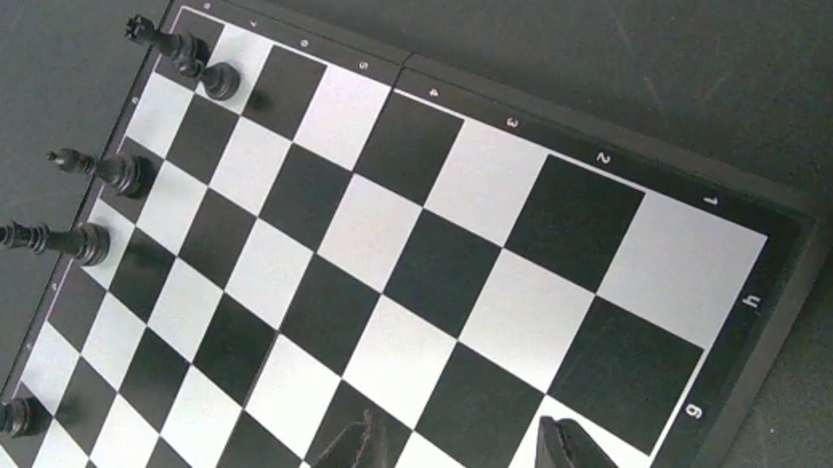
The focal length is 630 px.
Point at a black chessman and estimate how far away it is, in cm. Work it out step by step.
Location: (186, 50)
Edge pixels: (134, 17), (236, 89)
Span in the image = sqrt((236 - 134)**2 + (89 - 17)**2) = 125 px
True span ~ 4.9 cm
Distance = focal length * true span / span in the image = 630 * 4.9 / 125 = 24.7 cm
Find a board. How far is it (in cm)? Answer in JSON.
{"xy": [405, 238], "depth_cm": 20.5}
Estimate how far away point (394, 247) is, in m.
0.207
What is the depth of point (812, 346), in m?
0.162
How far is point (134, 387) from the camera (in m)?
0.254
